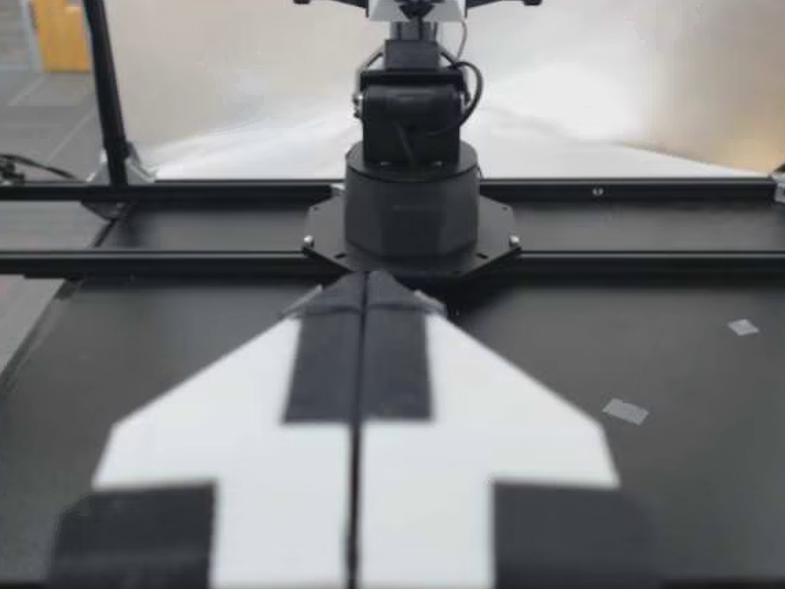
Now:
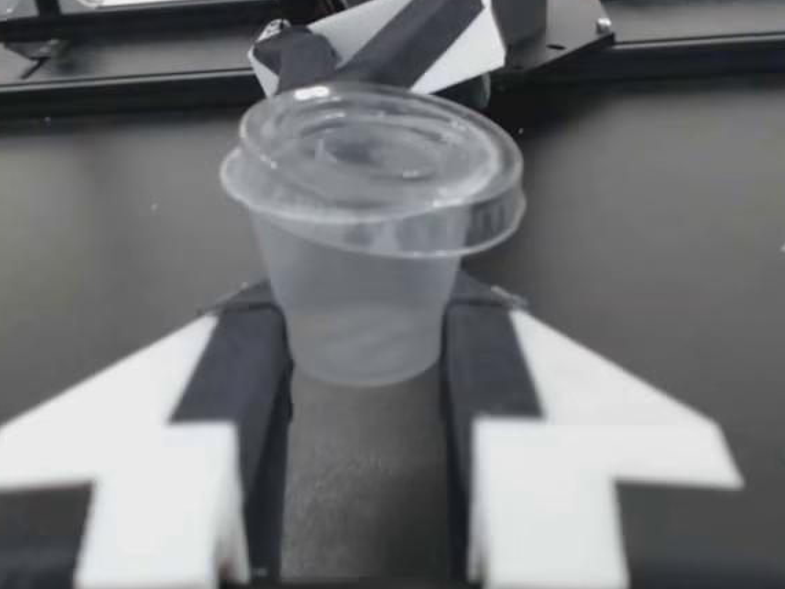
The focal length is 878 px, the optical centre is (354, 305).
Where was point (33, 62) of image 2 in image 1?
[107, 221]
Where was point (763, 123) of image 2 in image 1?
[608, 313]
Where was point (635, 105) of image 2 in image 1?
[532, 294]
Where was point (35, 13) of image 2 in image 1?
[108, 183]
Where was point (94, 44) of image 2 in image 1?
[152, 210]
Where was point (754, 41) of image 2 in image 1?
[607, 257]
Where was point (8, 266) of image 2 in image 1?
[140, 394]
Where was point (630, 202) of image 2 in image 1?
[521, 367]
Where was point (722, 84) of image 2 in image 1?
[588, 281]
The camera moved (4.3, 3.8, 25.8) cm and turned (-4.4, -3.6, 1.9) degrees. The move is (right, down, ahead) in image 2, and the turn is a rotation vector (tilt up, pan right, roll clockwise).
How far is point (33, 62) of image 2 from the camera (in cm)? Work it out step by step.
Same point in image 1: (107, 221)
Lens distortion: small
Corrected for the turn = (107, 221) rotated by (4.4, 3.6, -1.9) degrees = (160, 161)
Disparity in x = 160 - 33 = 127 px
Pixels from centre = 160 - 354 = -194 px
Depth = (focal length · move right - pixels from centre · move ahead) / disparity = (878 · 4.3 - (-194) · 25.8) / 127 = (3775.4 - (-5005.2)) / 127 = 8780.6 / 127 = 69.1 cm
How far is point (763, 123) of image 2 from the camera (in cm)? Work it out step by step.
Same point in image 1: (608, 313)
Lens distortion: small
Corrected for the turn = (608, 313) rotated by (4.4, 3.6, -1.9) degrees = (669, 235)
Disparity in y = 235 - 123 = 112 px
Pixels from centre = 235 - 305 = -70 px
Depth = (focal length · move down - pixels from centre · move ahead) / disparity = (878 · 3.8 - (-70) · 25.8) / 112 = (3336.4 - (-1806)) / 112 = 5142.4 / 112 = 45.9 cm
